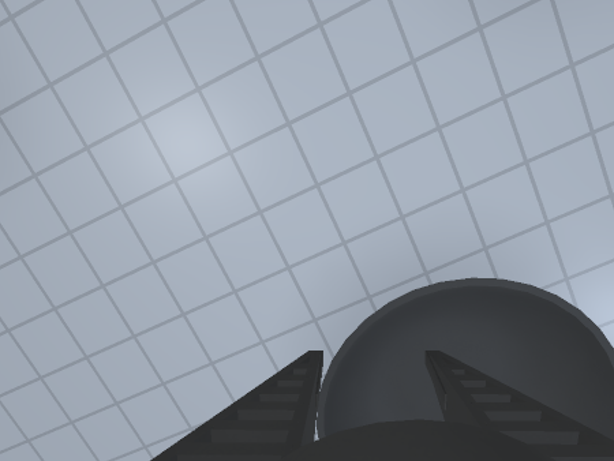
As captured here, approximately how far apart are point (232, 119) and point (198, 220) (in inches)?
1.87

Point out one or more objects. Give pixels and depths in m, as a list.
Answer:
- bowl [483,337]: 0.156 m

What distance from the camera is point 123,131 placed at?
0.17m

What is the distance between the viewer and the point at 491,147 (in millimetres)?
147

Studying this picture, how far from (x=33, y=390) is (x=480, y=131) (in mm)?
254

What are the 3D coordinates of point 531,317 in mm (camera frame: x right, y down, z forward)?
(96, 37, 141)

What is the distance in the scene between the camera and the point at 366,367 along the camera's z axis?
0.16m

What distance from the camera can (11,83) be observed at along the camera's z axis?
6.69 inches

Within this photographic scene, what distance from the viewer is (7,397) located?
19.8 cm

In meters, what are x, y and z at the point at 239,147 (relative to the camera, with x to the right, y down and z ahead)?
(-0.028, -0.035, 0.161)

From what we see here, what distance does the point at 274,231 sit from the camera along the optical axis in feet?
0.54

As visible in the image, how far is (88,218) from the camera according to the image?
176 mm

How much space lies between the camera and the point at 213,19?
0.15 metres
